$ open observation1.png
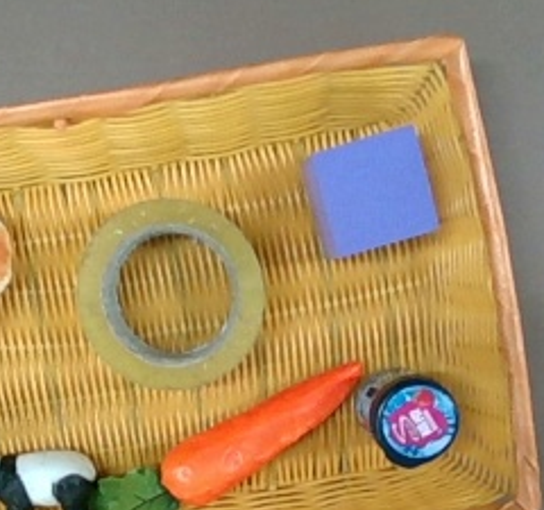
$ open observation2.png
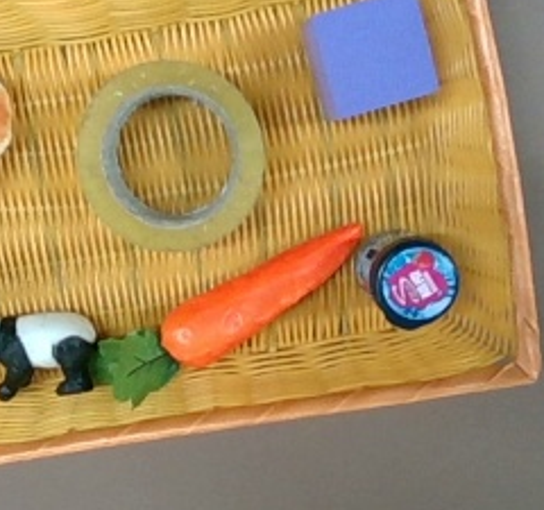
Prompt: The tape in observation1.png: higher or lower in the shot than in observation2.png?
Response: lower

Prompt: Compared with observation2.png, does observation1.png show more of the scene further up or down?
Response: up

